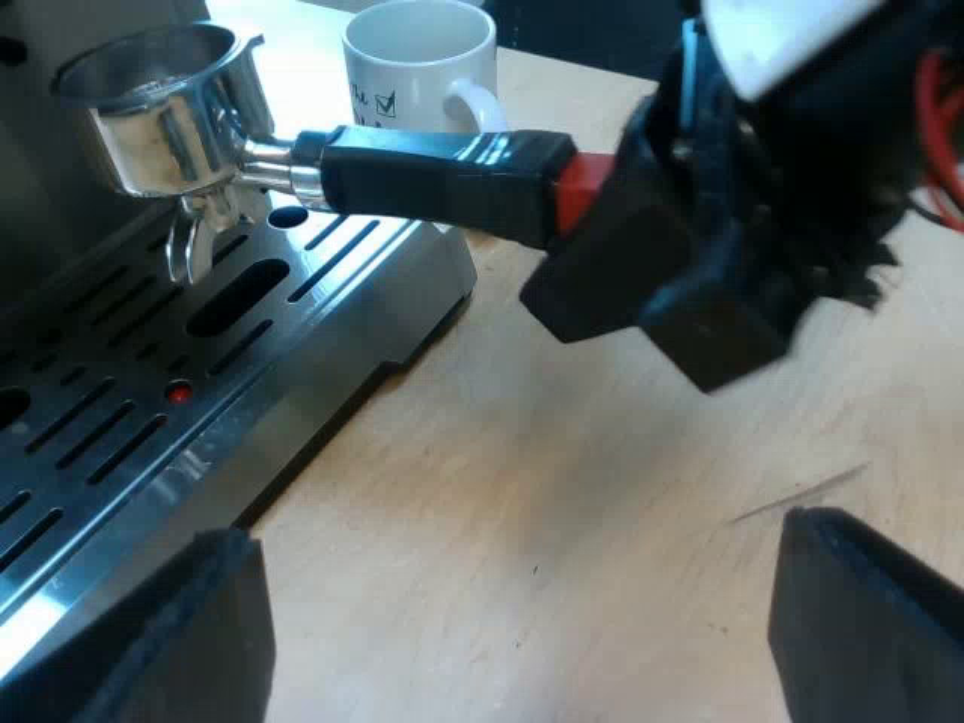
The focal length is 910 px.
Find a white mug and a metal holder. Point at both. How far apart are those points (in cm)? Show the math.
White mug: at (414, 70), depth ≈ 45.5 cm
Metal holder: at (158, 121), depth ≈ 27.4 cm
Difference across the image ≈ 9.8 cm
Depth difference = 45.5 − 27.4 = 18.1 cm
Straight-line distance = √(difference across the image² + depth difference²) = √(9.8² + 18.1²) = 20.6 cm
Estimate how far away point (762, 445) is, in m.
0.398
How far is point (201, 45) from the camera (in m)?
0.305
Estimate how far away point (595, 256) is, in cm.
22.9
